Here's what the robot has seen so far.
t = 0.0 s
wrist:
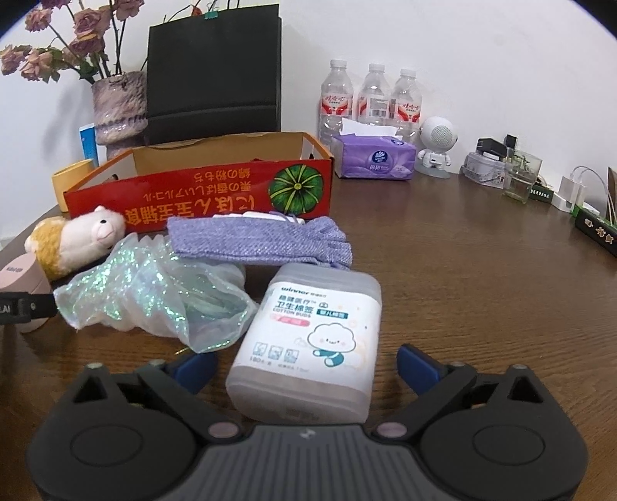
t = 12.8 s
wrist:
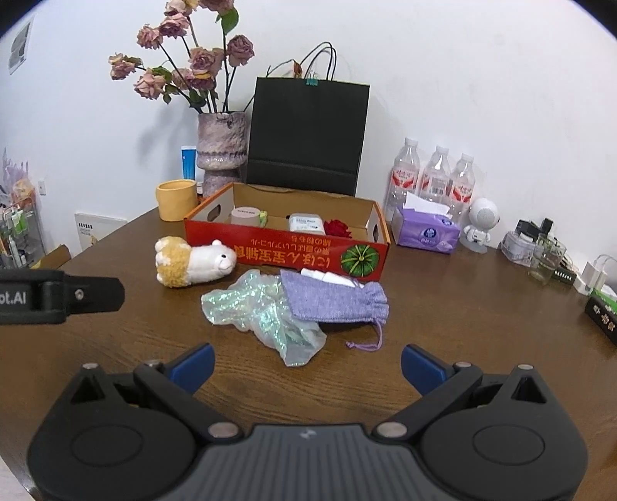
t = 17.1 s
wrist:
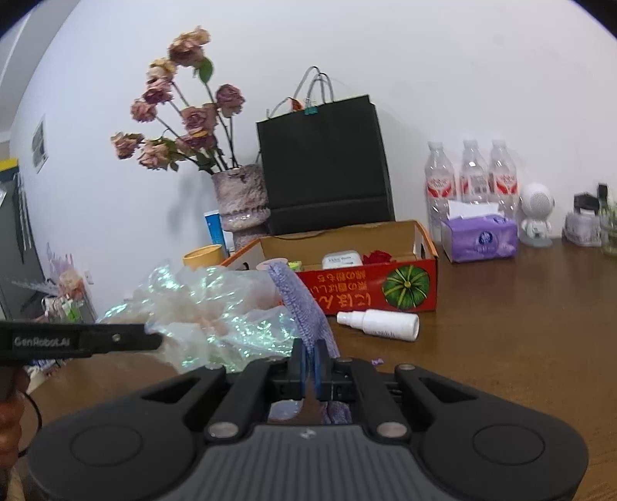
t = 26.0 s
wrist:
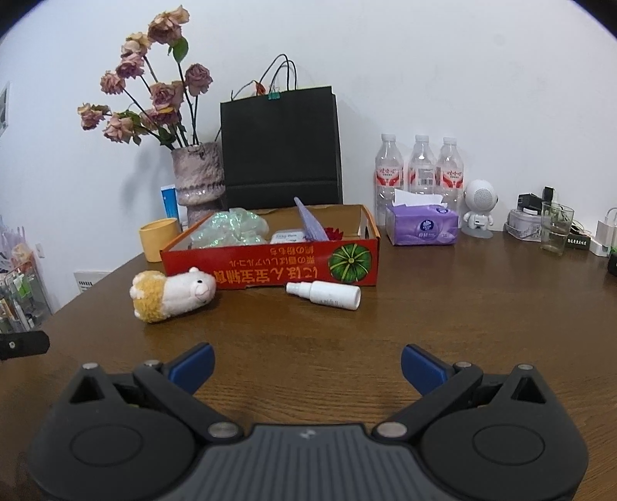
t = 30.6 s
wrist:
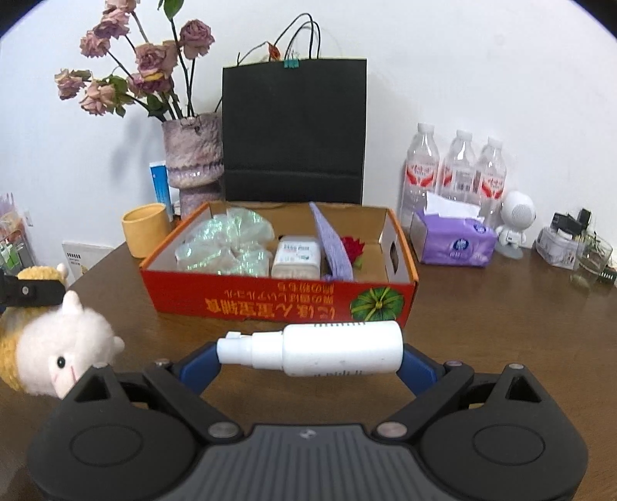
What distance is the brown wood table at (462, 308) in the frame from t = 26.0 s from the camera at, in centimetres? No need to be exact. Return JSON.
{"value_cm": 33}
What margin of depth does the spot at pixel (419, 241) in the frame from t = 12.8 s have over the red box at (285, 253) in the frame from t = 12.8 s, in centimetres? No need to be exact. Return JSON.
{"value_cm": 13}
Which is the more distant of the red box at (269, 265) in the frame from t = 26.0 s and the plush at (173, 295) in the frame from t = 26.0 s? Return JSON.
{"value": "red box"}
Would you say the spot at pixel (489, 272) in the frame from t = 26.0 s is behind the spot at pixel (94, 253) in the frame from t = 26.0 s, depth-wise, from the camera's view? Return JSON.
{"value": false}
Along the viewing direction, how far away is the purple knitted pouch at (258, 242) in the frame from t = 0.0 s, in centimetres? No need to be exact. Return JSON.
{"value_cm": 17}
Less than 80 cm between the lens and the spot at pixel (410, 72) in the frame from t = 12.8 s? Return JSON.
{"value": true}
